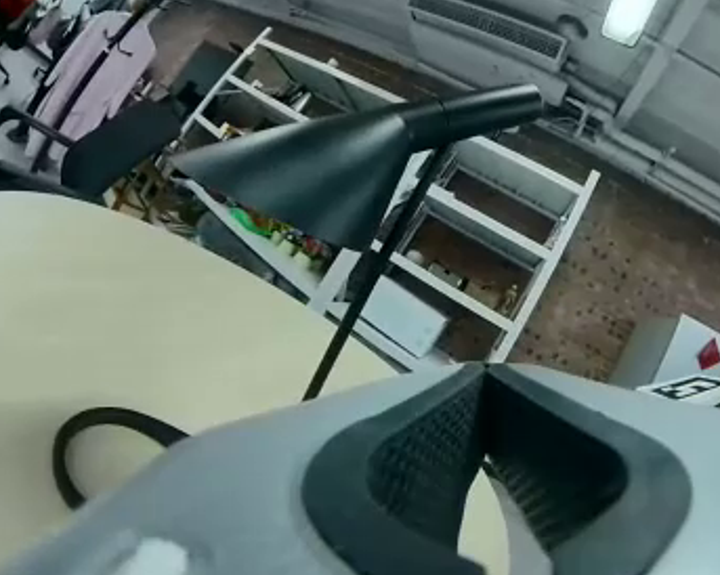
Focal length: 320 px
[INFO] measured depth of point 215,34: 3.56 metres
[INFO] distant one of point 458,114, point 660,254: point 660,254
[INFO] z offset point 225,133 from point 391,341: 0.57 metres
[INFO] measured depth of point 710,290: 1.39 metres
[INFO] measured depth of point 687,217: 1.46 metres
